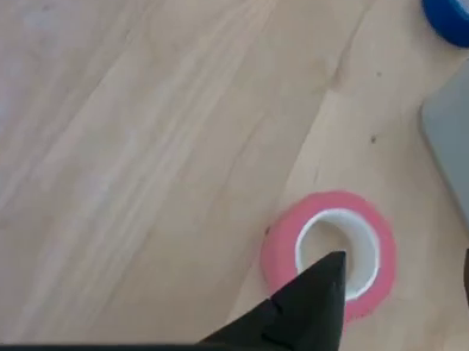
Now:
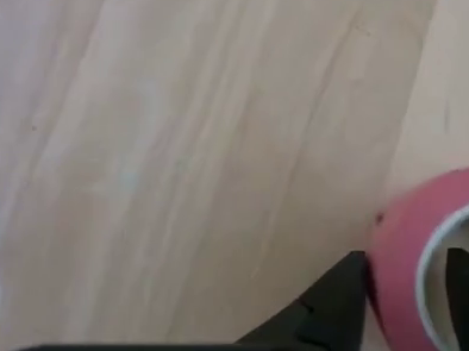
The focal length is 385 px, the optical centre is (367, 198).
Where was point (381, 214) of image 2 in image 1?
[269, 228]
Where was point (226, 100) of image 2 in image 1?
[181, 145]
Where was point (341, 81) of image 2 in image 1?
[256, 146]
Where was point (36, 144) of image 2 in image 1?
[40, 150]
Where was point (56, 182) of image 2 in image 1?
[49, 178]
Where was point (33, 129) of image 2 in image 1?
[40, 140]
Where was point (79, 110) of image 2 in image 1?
[77, 134]
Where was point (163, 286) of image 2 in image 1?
[116, 256]
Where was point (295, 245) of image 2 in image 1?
[213, 240]
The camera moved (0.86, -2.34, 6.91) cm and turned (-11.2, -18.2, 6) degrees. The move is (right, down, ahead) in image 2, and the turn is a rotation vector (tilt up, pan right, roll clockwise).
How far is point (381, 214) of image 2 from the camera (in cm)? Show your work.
Match in image 1: (269, 228)
Lens distortion: small
With the camera's turn undone = (269, 228) rotated by (11.2, 18.2, -6) degrees = (393, 156)
Shift in y = 156 - 214 = -58 px
Pixels from centre = 156 - 198 = -42 px
Depth = (focal length × move down - pixels from centre × move ahead) / shift = (385 × (-2.34) - (-42) × 6.91) / (-58) = (-900.9 - (-290.22)) / (-58) = -610.68 / (-58) = 10.5 cm
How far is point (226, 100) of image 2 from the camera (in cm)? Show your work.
Match in image 1: (181, 145)
Lens distortion: small
With the camera's turn undone = (181, 145) rotated by (11.2, 18.2, -6) degrees = (304, 87)
Shift in x = 304 - 226 = 78 px
Pixels from centre = 304 - 367 = -63 px
Depth = (focal length × move right - pixels from centre × move ahead) / shift = (385 × 0.86 - (-63) × 6.91) / 78 = (331.1 - (-435.33)) / 78 = 766.43 / 78 = 9.8 cm
